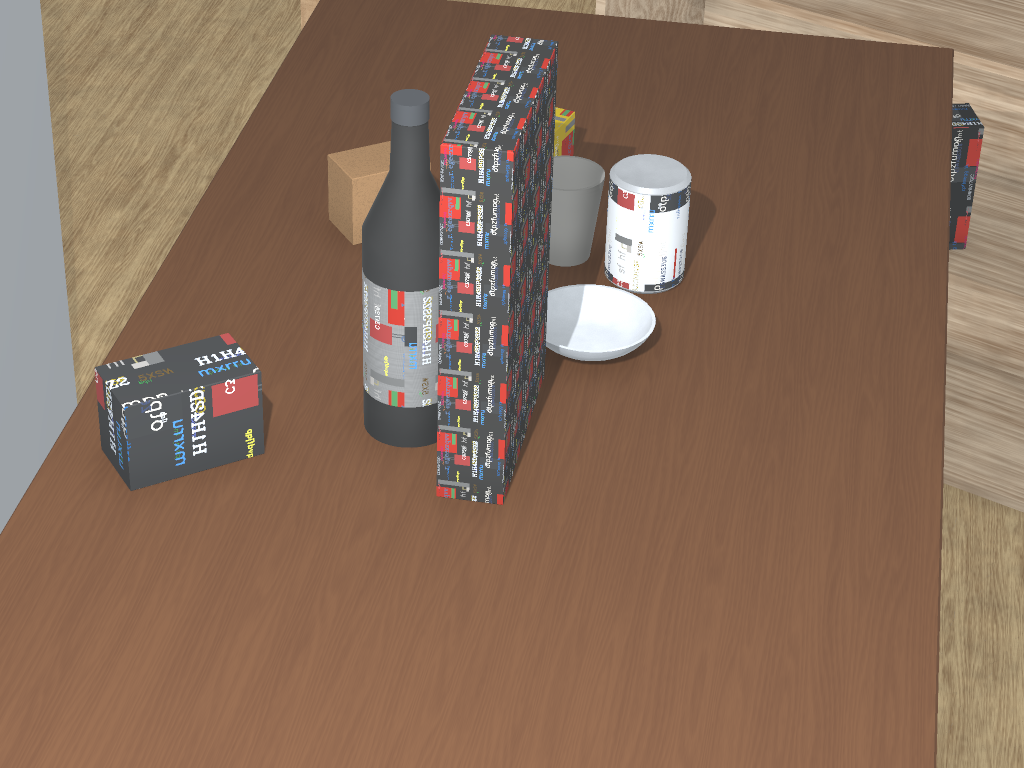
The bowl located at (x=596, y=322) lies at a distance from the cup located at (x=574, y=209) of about 0.1 m.
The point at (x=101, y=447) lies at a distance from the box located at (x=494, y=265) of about 0.4 m.
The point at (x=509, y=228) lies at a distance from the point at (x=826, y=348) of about 0.5 m.
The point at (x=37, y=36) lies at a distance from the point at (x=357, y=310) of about 0.9 m.
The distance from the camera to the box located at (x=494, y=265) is 1.7 m.
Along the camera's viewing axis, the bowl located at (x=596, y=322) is 2.1 m out.
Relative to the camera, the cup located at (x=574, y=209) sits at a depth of 2.1 m.
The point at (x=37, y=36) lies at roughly 2.8 m from the camera.
